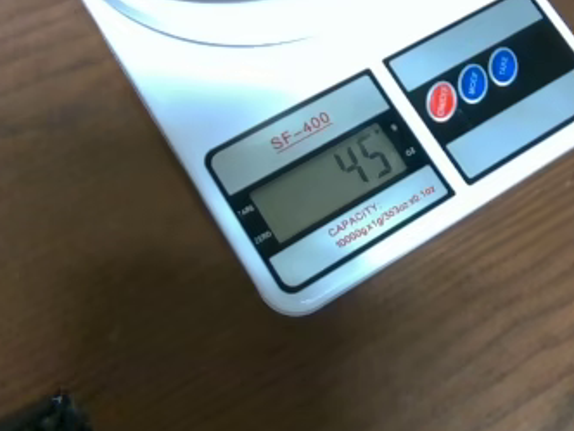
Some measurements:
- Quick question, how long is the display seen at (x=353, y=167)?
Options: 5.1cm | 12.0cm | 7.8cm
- 5.1cm
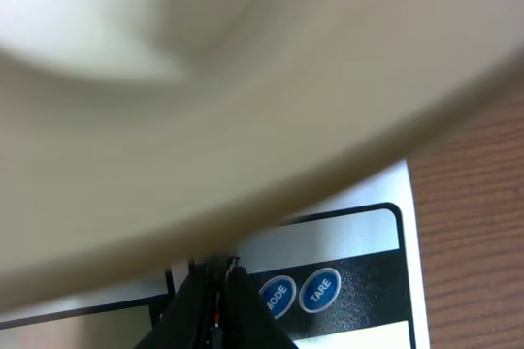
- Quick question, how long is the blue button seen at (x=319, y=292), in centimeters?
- 1.6cm
